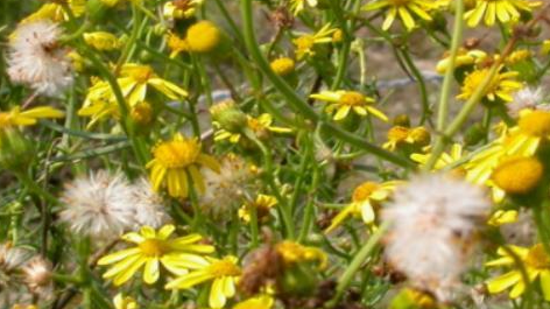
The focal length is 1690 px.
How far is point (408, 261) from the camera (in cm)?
28.1
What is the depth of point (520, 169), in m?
0.308
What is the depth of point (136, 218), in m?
0.357
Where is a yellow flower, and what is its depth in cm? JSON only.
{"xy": [155, 255], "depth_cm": 35.6}
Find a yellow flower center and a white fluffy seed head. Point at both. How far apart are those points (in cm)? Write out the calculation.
Yellow flower center: pixel (519, 174), depth ≈ 30.8 cm
White fluffy seed head: pixel (434, 230), depth ≈ 27.7 cm
Difference across the image ≈ 2.1 cm
Depth difference = 30.8 - 27.7 = 3.1 cm
Straight-line distance = sqrt(difference across the image^2 + depth difference^2) = sqrt(2.1^2 + 3.1^2) = 3.7 cm
